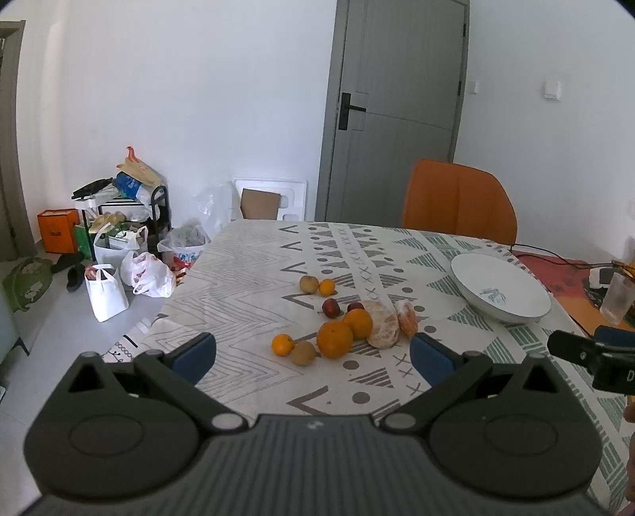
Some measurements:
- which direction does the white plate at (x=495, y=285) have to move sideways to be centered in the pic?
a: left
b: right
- a
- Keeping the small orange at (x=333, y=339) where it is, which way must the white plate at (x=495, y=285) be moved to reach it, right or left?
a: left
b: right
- a
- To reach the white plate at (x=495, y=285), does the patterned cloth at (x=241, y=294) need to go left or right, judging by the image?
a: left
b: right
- b
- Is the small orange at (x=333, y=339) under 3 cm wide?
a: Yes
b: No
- b
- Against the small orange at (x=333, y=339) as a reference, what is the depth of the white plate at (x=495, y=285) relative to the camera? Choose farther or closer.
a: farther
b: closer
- a
